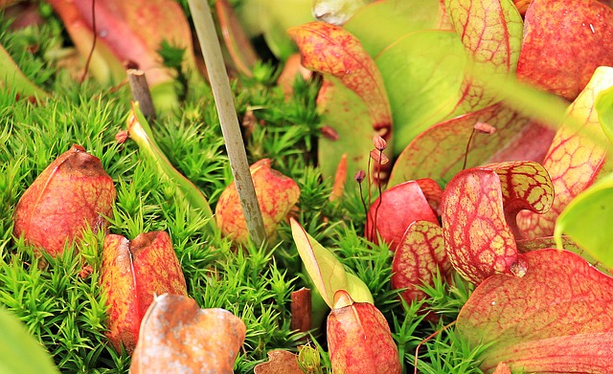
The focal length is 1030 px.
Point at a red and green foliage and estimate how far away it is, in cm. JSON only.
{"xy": [65, 202], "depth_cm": 37.8}
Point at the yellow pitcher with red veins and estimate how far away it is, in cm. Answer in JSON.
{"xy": [268, 202], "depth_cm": 40.3}
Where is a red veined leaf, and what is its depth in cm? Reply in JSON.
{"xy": [454, 143], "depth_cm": 42.6}
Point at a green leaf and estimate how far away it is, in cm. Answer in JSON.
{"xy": [167, 167], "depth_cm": 40.8}
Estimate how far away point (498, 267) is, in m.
0.364
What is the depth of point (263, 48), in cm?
51.2
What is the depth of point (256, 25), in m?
0.502
